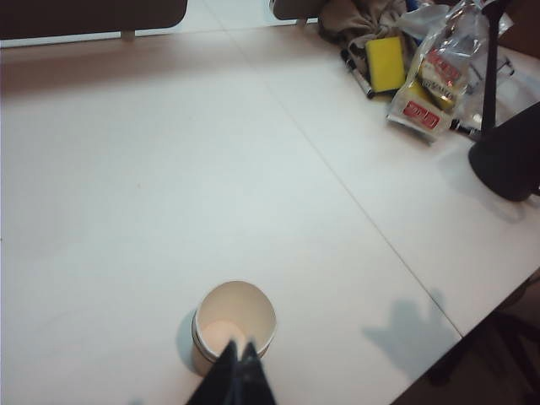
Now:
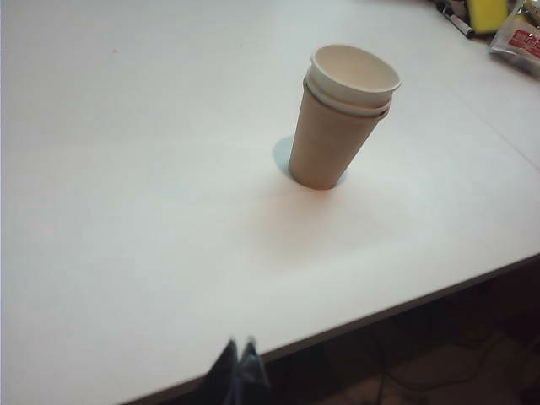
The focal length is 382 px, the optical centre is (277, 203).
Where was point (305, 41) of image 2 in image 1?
[206, 156]
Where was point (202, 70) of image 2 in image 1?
[99, 238]
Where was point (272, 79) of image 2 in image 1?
[173, 228]
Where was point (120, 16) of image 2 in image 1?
[0, 174]
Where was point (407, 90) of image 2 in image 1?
[305, 202]
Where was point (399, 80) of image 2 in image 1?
[276, 323]
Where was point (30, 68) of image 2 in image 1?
out of view
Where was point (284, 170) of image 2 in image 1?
[187, 363]
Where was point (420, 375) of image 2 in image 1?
hidden
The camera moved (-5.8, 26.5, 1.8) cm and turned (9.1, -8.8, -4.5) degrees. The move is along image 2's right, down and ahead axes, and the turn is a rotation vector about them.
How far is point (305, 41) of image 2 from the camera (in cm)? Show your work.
Match in image 1: (206, 156)
Lens distortion: small
Without the rotation = (206, 156) rotated by (-9.1, 8.8, 4.5) degrees = (267, 214)
Parallax in y = 214 - 41 = 173 px
Pixels from centre = 214 - 203 = 11 px
Depth = (focal length * move down - pixels from centre * move ahead) / parallax = (382 * 26.5 - 11 * 1.8) / 173 = (10123 - 19.8) / 173 = 10103.2 / 173 = 58.4 cm
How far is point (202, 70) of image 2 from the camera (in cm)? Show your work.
Match in image 1: (99, 238)
Lens distortion: small
Without the rotation = (99, 238) rotated by (-9.1, 8.8, 4.5) degrees = (158, 285)
Parallax in y = 285 - 70 = 215 px
Pixels from centre = 285 - 203 = 82 px
Depth = (focal length * move down - pixels from centre * move ahead) / parallax = (382 * 26.5 - 82 * 1.8) / 215 = (10123 - 147.6) / 215 = 9975.4 / 215 = 46.4 cm
